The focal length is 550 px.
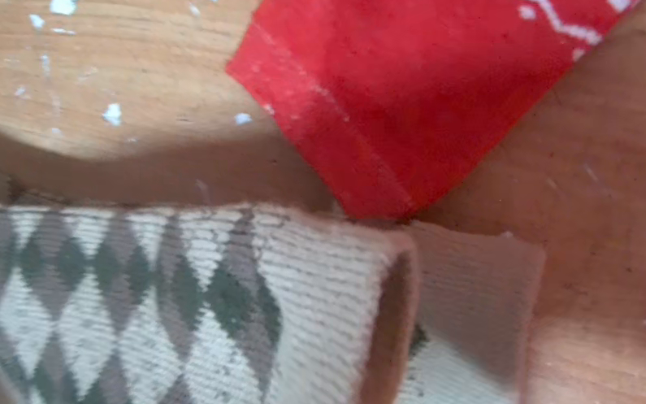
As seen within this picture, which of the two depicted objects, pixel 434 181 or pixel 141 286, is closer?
pixel 434 181

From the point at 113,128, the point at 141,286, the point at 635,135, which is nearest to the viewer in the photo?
the point at 635,135

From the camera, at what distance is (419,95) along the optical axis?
0.147 m

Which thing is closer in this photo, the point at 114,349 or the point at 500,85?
the point at 500,85

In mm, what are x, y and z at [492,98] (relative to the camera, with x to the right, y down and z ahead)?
(43, -24, 141)

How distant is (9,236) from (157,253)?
0.069 m

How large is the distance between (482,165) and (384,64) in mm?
37

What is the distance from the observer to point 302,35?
0.501 feet

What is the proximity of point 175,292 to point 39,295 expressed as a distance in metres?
0.064

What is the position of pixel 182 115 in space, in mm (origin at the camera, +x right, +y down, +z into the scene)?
(-47, -27, 183)

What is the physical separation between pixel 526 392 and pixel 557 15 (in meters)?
0.091

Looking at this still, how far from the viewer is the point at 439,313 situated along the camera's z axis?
0.461 feet

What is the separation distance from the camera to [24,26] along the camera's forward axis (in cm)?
20.5

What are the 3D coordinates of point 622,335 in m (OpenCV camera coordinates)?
(0.076, 0.032, 0.139)

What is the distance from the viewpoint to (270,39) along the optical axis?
6.22 inches

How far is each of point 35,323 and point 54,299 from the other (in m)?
0.014

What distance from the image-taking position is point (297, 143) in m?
0.153

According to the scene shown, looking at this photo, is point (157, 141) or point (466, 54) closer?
point (466, 54)

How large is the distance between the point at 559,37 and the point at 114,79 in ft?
0.467

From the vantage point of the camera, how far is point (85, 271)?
7.23 inches

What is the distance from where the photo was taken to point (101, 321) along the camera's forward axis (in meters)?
0.180

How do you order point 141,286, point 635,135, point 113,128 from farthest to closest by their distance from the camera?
point 113,128, point 141,286, point 635,135

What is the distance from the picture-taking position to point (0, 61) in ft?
0.691
